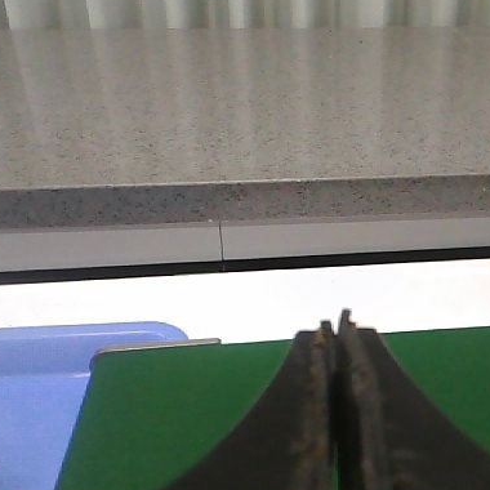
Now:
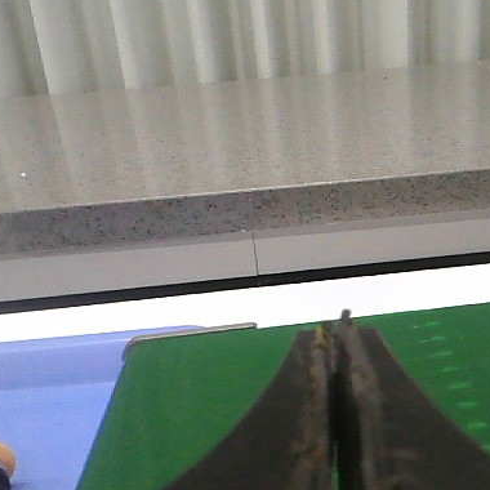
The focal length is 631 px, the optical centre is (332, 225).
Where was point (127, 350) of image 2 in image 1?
[94, 358]
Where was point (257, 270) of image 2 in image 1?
[222, 254]
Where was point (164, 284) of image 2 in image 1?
[129, 265]
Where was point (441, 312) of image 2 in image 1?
[395, 339]
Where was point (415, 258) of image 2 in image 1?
[376, 252]
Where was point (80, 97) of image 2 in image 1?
[42, 36]
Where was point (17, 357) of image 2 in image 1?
out of view
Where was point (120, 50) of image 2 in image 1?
out of view
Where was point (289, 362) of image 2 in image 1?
on the gripper
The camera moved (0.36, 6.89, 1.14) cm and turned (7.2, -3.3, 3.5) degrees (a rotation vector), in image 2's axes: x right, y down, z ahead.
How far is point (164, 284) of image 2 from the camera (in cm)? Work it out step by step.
Same point in image 1: (129, 265)
Lens distortion: small
Corrected for the turn = (129, 265) rotated by (-7.2, 3.3, -3.5) degrees = (171, 356)
Shift in y = 356 - 284 = 72 px
Pixels from centre = 356 - 225 = 131 px
Depth = (focal length * move down - pixels from centre * move ahead) / shift = (631 * 6.89 - 131 * 1.14) / 72 = (4347.59 - 149.34) / 72 = 4198.25 / 72 = 58.3 cm
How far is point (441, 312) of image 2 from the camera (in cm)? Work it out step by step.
Same point in image 1: (395, 339)
Lens distortion: small
Corrected for the turn = (395, 339) rotated by (-7.2, 3.3, -3.5) degrees = (444, 419)
Shift in y = 419 - 312 = 107 px
Pixels from centre = 419 - 225 = 194 px
Depth = (focal length * move down - pixels from centre * move ahead) / shift = (631 * 6.89 - 194 * 1.14) / 107 = (4347.59 - 221.16) / 107 = 4126.43 / 107 = 38.6 cm
